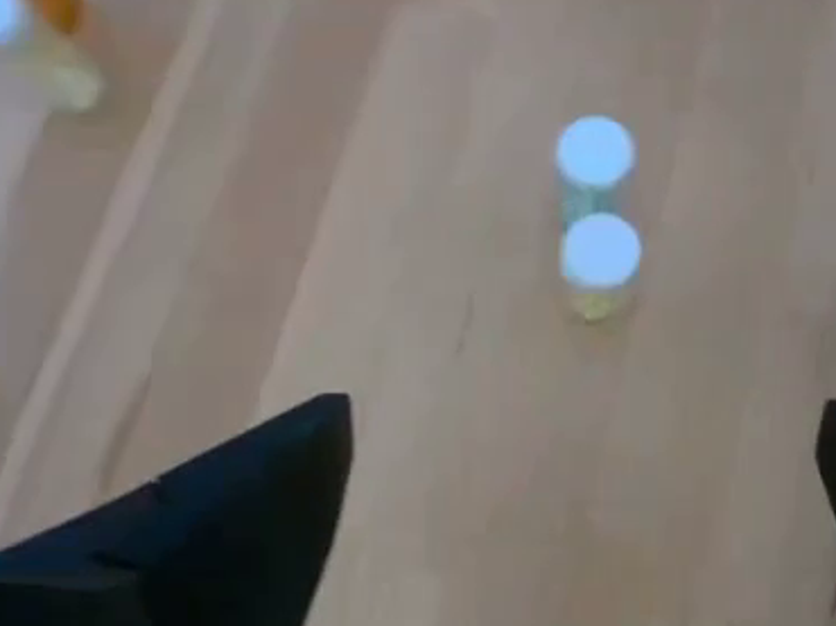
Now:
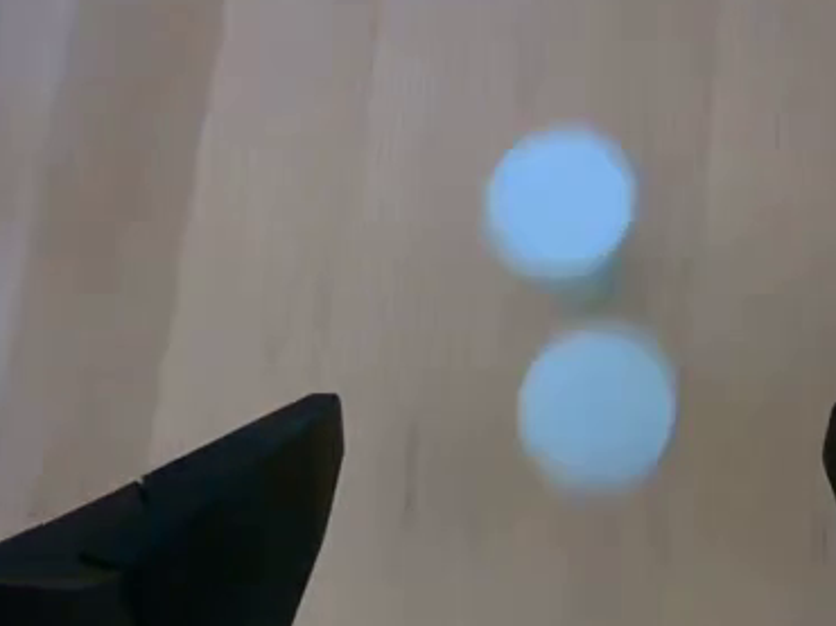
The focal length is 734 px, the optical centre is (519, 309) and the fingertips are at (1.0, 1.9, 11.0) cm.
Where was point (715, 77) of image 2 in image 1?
[685, 110]
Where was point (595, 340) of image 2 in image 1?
[607, 216]
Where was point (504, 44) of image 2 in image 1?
[565, 69]
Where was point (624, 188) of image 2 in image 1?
[630, 150]
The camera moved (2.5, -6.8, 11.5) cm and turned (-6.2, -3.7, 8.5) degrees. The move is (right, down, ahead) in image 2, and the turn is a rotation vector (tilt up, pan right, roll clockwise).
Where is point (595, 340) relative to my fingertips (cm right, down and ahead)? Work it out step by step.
Same point in image 1: (607, 216)
Lens distortion: small
Corrected for the turn = (607, 216) rotated by (6.2, 3.7, -8.5) degrees = (637, 117)
Parallax in y = 117 - 340 = -223 px
Pixels from centre = 117 - 309 = -192 px
Depth = (focal length · move down - pixels from centre · move ahead) / parallax = (734 · (-6.8) - (-192) · 11.5) / (-223) = (-4991.2 - (-2208)) / (-223) = -2783.2 / (-223) = 12.5 cm
Right of the camera = (x - centre x) · depth / focal length = (595 - 519) · 12.5 / 734 = 1.3 cm
Down from the camera = (y - centre y) · depth / focal length = (340 - 309) · 12.5 / 734 = 0.5 cm
Offset = (right, down, depth) - fingertips = (1.3, 0.5, 12.5) - (1.0, 1.9, 11.0) = (0.3, -1.4, 1.5) cm
Between the fingers? no
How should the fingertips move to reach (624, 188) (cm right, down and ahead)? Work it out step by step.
Same point in image 1: (630, 150)
Lens distortion: small
Corrected for the turn = (630, 150) rotated by (6.2, 3.7, -8.5) degrees = (651, 43)
Parallax in y = 43 - 188 = -145 px
Pixels from centre = 43 - 309 = -266 px
Depth = (focal length · move down - pixels from centre · move ahead) / parallax = (734 · (-6.8) - (-266) · 11.5) / (-145) = (-4991.2 - (-3059)) / (-145) = -1932.2 / (-145) = 13.3 cm
Right of the camera = (x - centre x) · depth / focal length = (624 - 519) · 13.3 / 734 = 1.9 cm
Down from the camera = (y - centre y) · depth / focal length = (188 - 309) · 13.3 / 734 = -2.2 cm
Offset = (right, down, depth) - fingertips = (1.9, -2.2, 13.3) - (1.0, 1.9, 11.0) = (0.9, -4.1, 2.3) cm
Between the fingers? no
